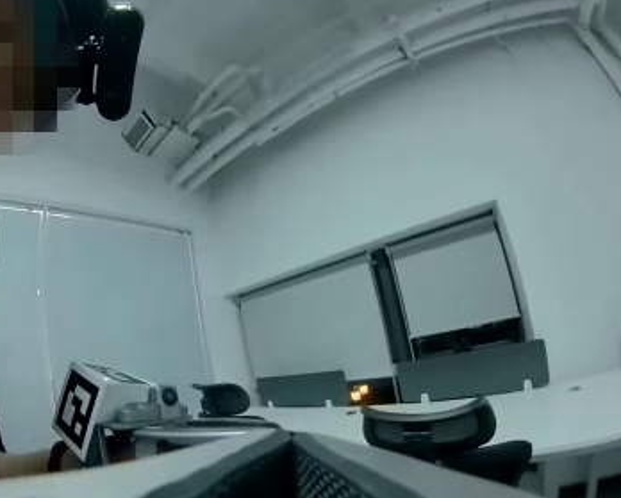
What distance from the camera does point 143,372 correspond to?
4.957ft

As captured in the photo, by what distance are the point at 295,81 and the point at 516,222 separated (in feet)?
5.22

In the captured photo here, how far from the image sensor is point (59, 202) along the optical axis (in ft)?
4.59

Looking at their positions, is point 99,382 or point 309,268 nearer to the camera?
point 99,382

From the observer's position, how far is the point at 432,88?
167.0cm

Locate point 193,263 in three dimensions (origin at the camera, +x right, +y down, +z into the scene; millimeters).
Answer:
(-1001, 103, 2186)

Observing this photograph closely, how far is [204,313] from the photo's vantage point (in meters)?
2.10

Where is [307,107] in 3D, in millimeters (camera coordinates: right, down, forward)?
(-11, -1002, 1849)

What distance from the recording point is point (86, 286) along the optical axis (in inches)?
55.65

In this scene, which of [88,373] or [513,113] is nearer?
[88,373]

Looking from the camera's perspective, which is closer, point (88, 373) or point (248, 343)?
point (88, 373)

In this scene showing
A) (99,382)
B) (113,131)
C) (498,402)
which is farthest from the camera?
(113,131)

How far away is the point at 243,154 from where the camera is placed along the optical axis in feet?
8.13

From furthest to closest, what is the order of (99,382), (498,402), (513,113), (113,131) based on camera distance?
1. (113,131)
2. (513,113)
3. (498,402)
4. (99,382)

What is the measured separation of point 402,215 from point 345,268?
56.4 centimetres

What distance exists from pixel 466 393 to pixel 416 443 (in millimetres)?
1025

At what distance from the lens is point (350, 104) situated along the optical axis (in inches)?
77.87

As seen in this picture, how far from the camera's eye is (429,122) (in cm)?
165.1

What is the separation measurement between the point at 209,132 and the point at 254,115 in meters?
0.67

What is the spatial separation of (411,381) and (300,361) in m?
0.92

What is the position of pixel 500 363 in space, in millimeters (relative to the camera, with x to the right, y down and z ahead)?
(1002, 554, 1158)

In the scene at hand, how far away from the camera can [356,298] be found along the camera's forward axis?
6.135ft

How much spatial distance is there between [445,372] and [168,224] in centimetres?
227.5
